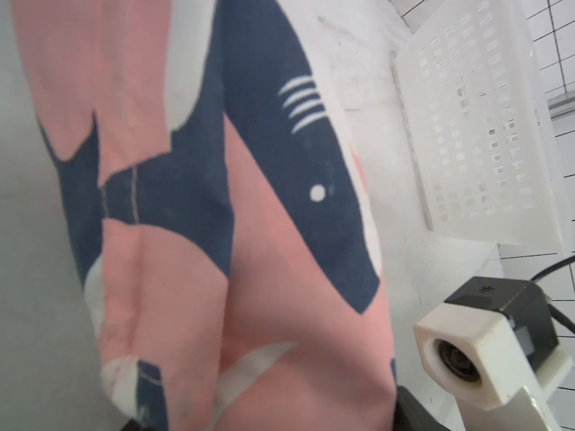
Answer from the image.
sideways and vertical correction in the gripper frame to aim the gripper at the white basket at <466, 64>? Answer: right 24.3 cm, then up 9.7 cm
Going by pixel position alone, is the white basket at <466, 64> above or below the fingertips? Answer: above
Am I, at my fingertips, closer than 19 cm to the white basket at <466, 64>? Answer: no
